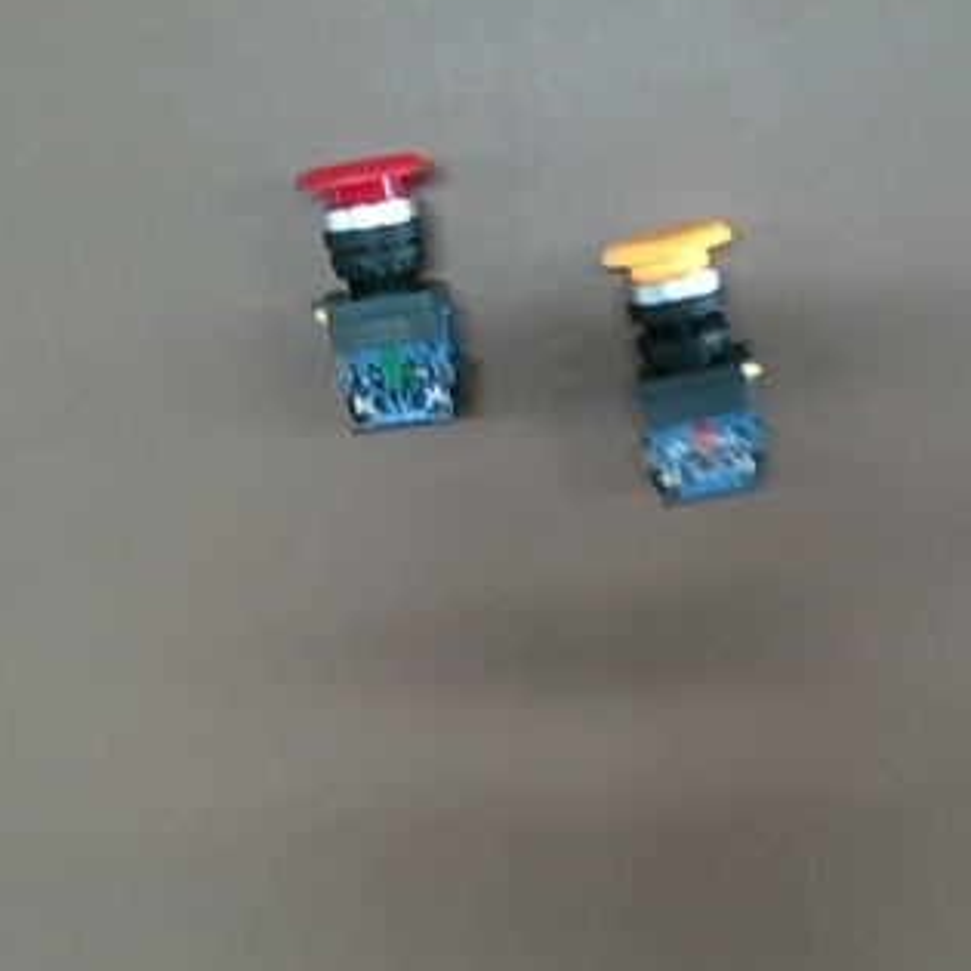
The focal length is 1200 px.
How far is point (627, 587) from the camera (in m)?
0.41
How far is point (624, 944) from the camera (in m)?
0.46
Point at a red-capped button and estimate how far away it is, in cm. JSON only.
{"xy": [359, 180], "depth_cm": 34.0}
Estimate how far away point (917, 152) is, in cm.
36.0
